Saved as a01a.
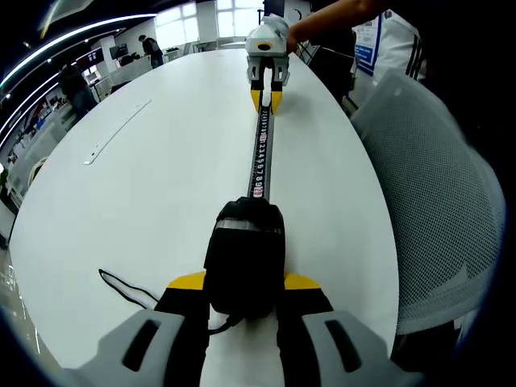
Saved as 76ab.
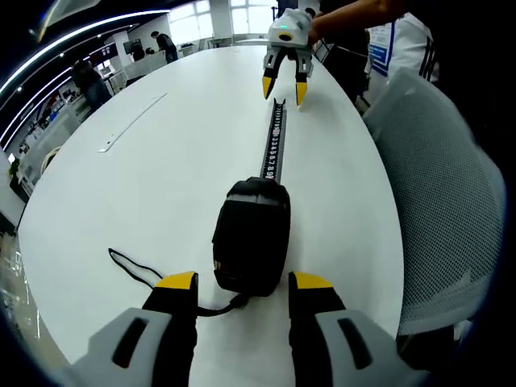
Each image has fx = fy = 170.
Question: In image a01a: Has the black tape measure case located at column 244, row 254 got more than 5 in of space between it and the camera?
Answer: No

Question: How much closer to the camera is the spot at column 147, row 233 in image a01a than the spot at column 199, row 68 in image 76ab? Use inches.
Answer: 18.0 in

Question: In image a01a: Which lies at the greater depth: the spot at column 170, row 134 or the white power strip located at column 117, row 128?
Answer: The white power strip located at column 117, row 128

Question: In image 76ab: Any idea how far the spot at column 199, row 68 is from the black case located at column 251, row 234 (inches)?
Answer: 35.3 in

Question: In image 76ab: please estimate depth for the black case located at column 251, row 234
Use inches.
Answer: 3.3 in

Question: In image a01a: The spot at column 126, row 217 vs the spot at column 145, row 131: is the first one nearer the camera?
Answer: Yes

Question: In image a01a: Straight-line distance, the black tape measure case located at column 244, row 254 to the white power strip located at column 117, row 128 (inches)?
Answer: 19.7 in

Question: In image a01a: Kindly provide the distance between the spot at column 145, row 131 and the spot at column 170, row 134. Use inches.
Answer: 3.3 in

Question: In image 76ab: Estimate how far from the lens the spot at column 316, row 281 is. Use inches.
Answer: 3.4 in

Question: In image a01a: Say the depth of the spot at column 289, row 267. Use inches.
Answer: 6.3 in

